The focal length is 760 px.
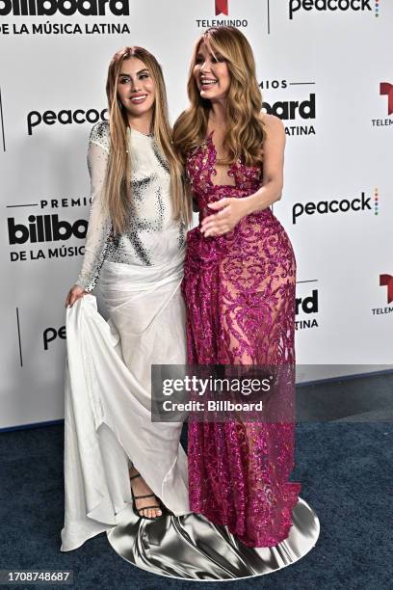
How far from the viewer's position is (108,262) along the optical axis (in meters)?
2.90

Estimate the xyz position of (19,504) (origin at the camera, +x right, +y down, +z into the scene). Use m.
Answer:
(-0.74, 0.87, 3.15)

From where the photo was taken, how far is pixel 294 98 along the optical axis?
417 cm

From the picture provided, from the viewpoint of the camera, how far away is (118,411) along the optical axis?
2.86m

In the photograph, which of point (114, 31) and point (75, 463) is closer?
point (75, 463)

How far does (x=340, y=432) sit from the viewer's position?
3744mm

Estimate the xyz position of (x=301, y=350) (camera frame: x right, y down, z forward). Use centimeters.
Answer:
(62, 33, 446)

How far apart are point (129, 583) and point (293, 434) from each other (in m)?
0.84

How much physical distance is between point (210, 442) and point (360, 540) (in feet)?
2.16

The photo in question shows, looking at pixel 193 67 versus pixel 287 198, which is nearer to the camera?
pixel 193 67

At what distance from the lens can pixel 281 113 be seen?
13.7 ft

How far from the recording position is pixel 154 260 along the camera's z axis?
2.89 meters

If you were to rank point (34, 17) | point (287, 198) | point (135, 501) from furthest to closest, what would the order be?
1. point (287, 198)
2. point (34, 17)
3. point (135, 501)

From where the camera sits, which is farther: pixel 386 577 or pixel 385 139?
pixel 385 139

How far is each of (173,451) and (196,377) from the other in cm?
33

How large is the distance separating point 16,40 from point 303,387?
245 centimetres

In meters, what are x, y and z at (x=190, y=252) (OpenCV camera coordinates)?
(-0.02, -0.16, 2.84)

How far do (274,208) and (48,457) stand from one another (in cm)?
180

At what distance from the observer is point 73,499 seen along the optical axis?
111 inches

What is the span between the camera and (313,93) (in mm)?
4188

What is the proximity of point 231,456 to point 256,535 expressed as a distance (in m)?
0.29

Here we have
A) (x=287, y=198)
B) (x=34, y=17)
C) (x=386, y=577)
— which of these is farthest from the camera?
(x=287, y=198)

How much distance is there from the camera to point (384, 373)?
463 centimetres
